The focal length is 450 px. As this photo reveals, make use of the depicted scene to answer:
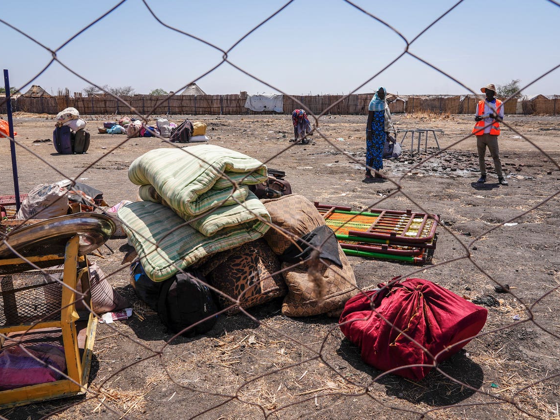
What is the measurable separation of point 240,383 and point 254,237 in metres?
0.95

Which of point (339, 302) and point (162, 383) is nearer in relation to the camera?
point (162, 383)

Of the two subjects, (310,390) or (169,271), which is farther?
(169,271)

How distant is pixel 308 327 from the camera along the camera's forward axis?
289cm

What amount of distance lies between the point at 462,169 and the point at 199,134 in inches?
314

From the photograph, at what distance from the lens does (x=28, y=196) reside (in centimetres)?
412

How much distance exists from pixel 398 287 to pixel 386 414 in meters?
0.72

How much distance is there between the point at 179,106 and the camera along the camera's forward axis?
2933 cm

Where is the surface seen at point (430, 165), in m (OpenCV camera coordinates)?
(3.13, -0.93, 9.45)

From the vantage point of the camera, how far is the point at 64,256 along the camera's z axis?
2142 mm

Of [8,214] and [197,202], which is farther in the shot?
[8,214]

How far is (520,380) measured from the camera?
2.33m

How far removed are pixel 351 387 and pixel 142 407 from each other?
102cm

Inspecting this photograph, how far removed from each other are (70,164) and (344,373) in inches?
338

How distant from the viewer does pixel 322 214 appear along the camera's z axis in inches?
201

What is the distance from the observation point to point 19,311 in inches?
96.8

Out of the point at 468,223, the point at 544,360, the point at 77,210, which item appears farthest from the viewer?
the point at 468,223

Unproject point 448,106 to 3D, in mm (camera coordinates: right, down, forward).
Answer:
(11325, -6924, 30424)

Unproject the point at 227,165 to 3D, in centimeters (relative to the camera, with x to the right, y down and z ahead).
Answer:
(-34, -29, 292)

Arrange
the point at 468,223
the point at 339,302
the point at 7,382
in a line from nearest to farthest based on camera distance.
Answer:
the point at 7,382
the point at 339,302
the point at 468,223

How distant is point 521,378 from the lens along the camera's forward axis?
7.70ft

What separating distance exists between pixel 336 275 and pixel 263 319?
0.57 metres

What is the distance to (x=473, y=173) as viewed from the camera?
856cm
